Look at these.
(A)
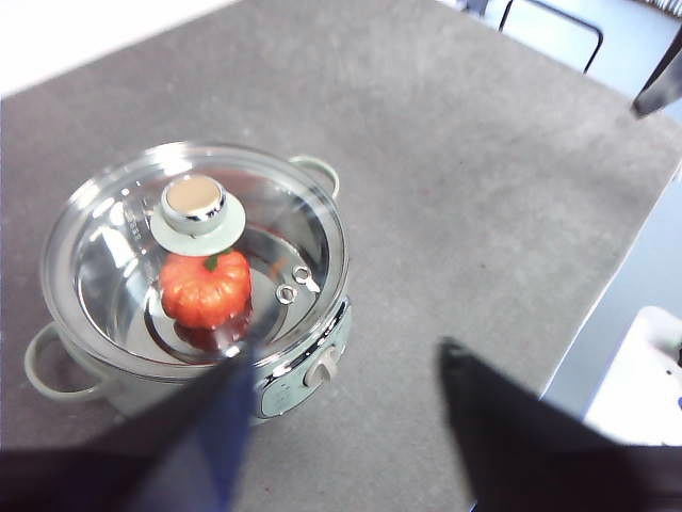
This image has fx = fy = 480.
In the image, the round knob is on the left.
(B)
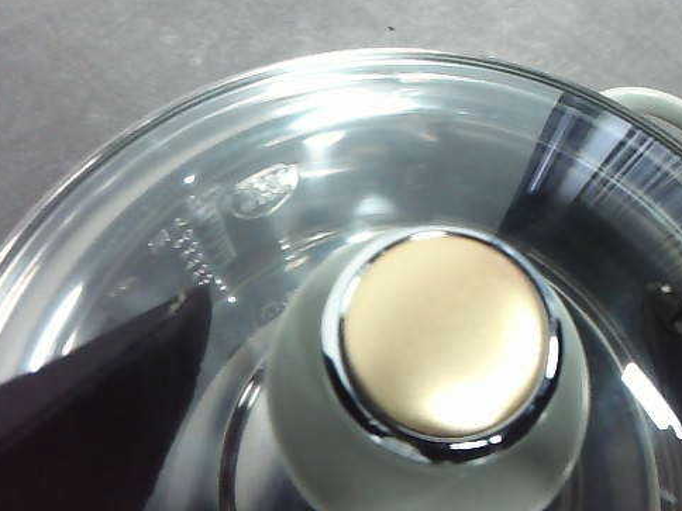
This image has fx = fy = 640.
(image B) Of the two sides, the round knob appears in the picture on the right.
